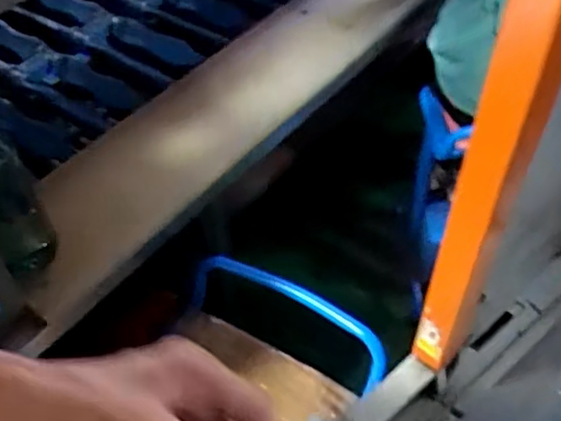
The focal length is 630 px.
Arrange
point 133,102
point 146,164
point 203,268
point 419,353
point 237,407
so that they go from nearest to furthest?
point 237,407 < point 419,353 < point 203,268 < point 146,164 < point 133,102

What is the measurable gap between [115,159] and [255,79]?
0.33 metres

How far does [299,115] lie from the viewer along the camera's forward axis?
4.120 feet

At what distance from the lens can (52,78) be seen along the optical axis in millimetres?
1584

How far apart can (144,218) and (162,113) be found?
231 mm

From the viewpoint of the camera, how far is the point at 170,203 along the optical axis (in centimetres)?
125.2

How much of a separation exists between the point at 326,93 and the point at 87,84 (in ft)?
2.10

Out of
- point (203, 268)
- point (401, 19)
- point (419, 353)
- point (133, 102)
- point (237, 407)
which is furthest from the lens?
point (133, 102)

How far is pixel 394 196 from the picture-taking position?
6.415 ft

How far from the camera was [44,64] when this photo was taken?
1.56 metres

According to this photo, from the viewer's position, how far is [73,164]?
122.4cm

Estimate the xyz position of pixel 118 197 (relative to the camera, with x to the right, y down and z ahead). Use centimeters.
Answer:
(-33.1, -2.8, 125.8)

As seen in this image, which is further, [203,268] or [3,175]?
[203,268]

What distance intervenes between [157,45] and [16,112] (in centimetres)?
47.5

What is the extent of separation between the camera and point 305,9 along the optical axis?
5.015ft

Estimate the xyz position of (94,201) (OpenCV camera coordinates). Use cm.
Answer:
(-38.0, -1.9, 125.0)

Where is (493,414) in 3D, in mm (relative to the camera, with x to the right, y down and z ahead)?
(247, 238, 754)

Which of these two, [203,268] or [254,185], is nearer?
[203,268]

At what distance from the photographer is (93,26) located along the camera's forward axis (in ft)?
5.86

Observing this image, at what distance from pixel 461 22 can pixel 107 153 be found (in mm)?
799

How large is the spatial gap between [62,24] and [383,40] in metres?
0.96

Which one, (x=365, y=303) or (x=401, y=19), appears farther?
(x=365, y=303)

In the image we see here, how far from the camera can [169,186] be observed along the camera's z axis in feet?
4.11
